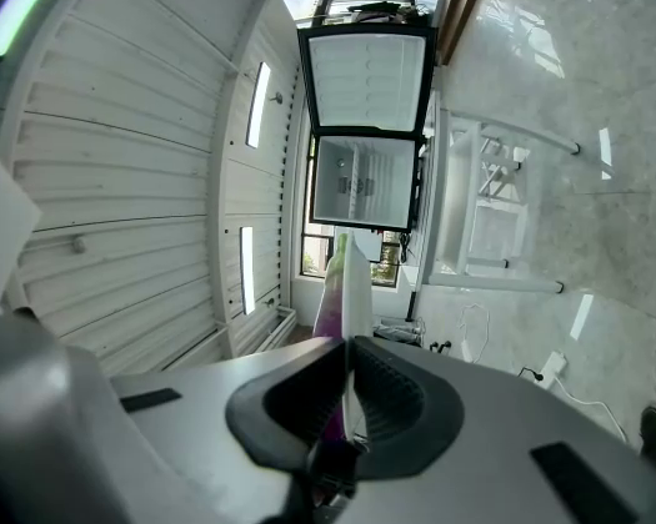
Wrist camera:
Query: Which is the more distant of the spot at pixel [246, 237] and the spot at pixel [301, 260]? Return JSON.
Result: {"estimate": "spot at pixel [301, 260]"}
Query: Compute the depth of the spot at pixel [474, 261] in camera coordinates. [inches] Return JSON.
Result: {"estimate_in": 44.0}
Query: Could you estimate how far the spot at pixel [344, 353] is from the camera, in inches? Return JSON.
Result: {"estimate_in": 4.0}
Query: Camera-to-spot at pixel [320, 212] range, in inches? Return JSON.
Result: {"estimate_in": 34.6}
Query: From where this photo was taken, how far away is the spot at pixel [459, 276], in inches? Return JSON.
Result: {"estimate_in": 26.1}
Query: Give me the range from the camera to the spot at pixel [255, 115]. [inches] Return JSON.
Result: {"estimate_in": 75.2}
